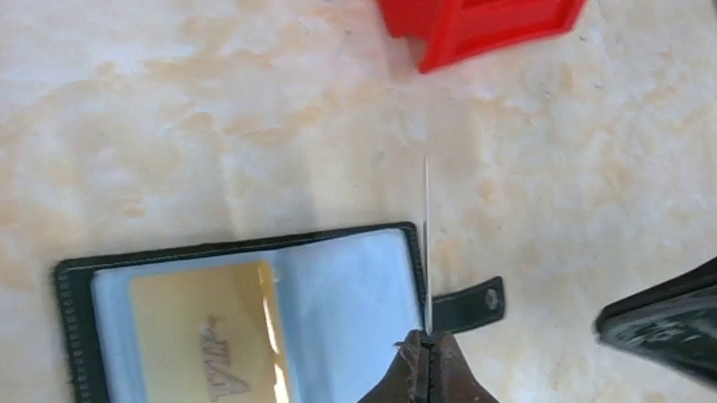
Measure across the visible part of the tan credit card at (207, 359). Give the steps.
Real size ≈ 5.3 cm
Edges: (143, 370), (284, 348)
Apparent size = √((284 - 143)² + (370 - 348)²) = 143 px
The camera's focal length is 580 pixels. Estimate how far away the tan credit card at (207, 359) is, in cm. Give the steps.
Distance from the camera = focal length × real size / apparent size = 580 × 5.3 / 143 = 21.5 cm
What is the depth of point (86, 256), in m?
0.205
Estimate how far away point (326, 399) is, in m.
0.251
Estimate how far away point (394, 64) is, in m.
0.295
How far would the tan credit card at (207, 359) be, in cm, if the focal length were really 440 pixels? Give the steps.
Distance from the camera = focal length × real size / apparent size = 440 × 5.3 / 143 = 16.3 cm
